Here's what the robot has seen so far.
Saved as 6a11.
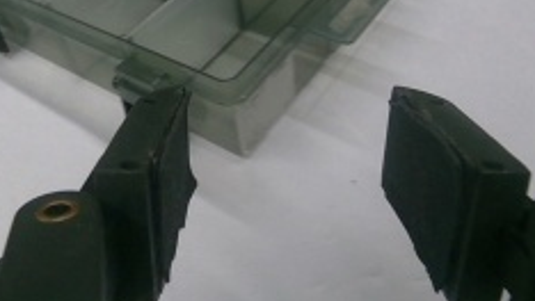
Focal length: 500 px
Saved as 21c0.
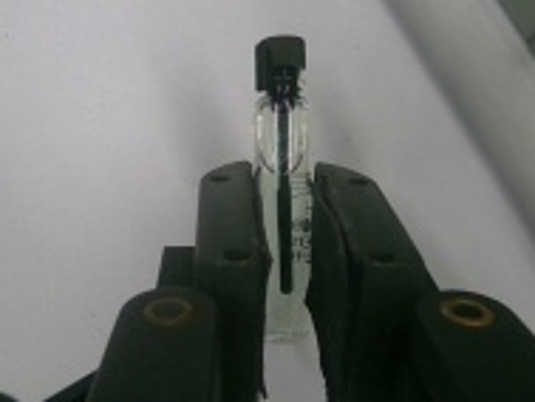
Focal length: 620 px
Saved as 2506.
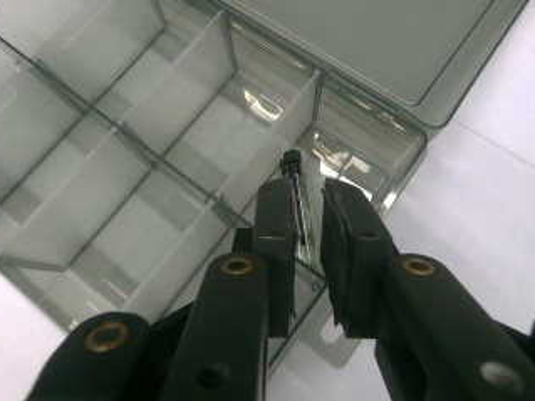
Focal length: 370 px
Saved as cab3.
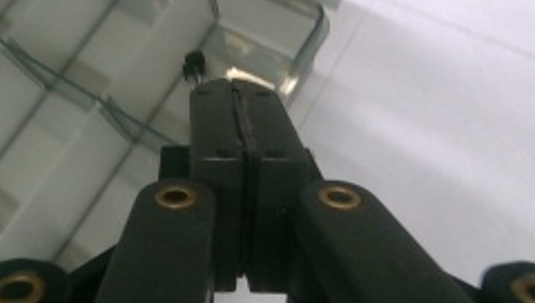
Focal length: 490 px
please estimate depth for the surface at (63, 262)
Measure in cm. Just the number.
17.8
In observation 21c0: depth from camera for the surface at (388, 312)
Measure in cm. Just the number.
7.7
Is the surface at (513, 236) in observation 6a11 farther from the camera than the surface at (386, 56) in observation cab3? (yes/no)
no
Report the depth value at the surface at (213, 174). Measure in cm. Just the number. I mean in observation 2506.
17.4
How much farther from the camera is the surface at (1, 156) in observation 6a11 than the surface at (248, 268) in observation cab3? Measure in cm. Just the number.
11.5
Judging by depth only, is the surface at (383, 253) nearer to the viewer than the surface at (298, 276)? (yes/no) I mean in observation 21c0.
yes
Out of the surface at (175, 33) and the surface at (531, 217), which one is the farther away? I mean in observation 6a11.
surface at (175, 33)
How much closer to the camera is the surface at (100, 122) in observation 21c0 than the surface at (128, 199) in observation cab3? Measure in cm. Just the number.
5.3
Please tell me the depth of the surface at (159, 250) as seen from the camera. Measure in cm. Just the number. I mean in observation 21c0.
13.0
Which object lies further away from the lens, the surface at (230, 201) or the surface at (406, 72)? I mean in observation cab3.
surface at (406, 72)
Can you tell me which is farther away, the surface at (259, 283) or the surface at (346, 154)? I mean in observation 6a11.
surface at (346, 154)
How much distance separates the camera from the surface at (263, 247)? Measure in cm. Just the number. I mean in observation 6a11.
16.6
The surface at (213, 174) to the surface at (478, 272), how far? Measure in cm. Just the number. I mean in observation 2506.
12.8
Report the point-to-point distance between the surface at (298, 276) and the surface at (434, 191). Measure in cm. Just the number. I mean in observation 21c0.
4.7
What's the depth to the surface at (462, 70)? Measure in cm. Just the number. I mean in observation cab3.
19.9
